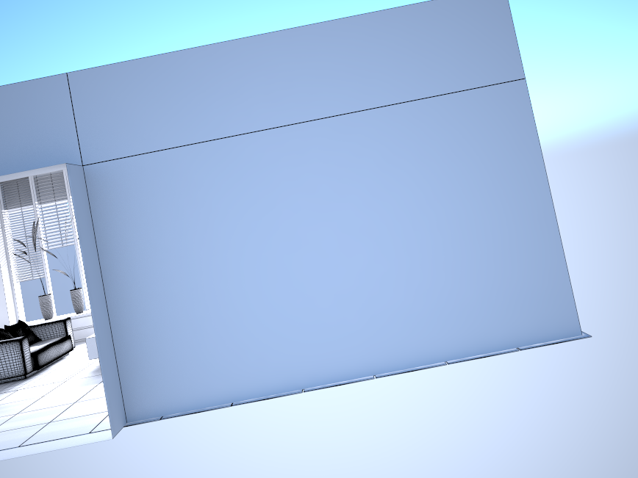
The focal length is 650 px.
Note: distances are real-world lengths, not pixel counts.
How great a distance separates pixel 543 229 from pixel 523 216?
20 cm

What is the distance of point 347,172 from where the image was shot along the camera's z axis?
554 cm

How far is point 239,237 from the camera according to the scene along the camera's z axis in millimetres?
5575

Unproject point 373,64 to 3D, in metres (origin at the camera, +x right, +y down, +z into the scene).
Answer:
(0.47, -1.50, 5.48)

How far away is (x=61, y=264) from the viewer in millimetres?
23211

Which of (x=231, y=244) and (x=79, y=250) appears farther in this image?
(x=79, y=250)

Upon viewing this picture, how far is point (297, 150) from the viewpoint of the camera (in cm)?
553

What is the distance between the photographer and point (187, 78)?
551 cm

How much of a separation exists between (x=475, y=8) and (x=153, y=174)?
314 centimetres

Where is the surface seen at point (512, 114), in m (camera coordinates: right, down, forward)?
(1.66, -1.07, 5.49)

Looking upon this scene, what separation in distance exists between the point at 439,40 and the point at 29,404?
568 cm

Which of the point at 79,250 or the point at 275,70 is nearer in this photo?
the point at 275,70

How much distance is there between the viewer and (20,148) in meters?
5.56

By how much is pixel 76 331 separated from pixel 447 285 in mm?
7850

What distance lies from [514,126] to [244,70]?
2382 millimetres

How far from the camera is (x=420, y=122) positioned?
18.1 feet

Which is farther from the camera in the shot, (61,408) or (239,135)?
(61,408)

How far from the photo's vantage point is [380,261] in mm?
5571

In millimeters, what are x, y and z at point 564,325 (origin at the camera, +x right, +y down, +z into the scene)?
(2056, 720, 5578)

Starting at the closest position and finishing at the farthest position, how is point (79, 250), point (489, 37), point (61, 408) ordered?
point (489, 37) → point (61, 408) → point (79, 250)

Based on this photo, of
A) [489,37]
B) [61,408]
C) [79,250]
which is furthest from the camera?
[79,250]

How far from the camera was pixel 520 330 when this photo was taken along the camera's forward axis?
5.58m

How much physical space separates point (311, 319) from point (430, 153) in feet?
5.69
